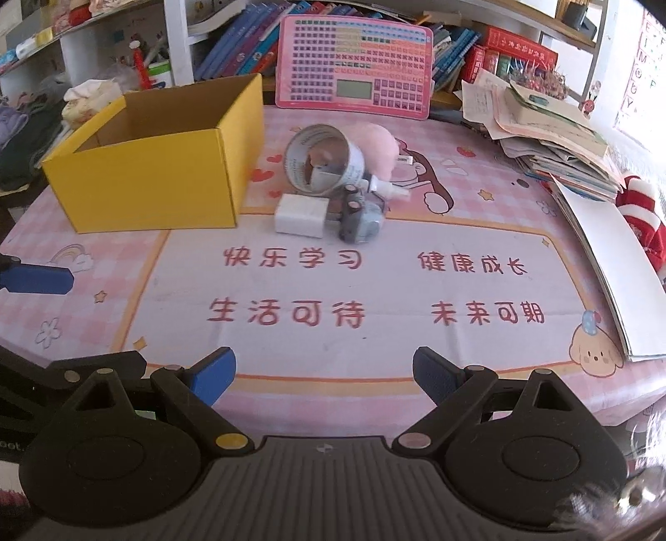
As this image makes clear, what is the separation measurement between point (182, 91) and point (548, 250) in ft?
1.887

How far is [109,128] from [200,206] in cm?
25.7

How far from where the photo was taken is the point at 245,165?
1.175 feet

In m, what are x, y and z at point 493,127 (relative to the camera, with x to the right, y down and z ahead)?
(0.292, -0.258, 0.429)

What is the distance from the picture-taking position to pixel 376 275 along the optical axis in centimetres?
29.7

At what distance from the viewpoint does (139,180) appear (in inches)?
10.68

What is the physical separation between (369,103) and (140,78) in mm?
543

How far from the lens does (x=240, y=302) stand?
0.891 feet

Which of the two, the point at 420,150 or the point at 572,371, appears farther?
the point at 420,150

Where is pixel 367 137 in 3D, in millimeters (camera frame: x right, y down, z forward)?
(54, -168, 344)

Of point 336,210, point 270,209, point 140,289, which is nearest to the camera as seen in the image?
point 140,289

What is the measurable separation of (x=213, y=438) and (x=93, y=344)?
0.867 ft

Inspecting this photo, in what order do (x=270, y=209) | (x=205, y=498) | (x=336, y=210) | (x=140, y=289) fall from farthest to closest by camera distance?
(x=270, y=209) → (x=336, y=210) → (x=140, y=289) → (x=205, y=498)

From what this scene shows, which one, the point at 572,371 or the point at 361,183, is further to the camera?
the point at 361,183

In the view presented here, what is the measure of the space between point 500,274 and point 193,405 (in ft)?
1.088

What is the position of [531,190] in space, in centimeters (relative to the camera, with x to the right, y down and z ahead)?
(35.6, -14.8, 42.9)

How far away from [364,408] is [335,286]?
4.54 inches

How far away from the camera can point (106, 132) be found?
1.149ft

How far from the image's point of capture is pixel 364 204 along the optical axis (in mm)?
301

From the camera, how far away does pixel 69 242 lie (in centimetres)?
31.5

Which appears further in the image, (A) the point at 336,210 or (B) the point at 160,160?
(A) the point at 336,210

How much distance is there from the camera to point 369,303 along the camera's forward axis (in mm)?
276

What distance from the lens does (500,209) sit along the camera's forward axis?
0.383 metres
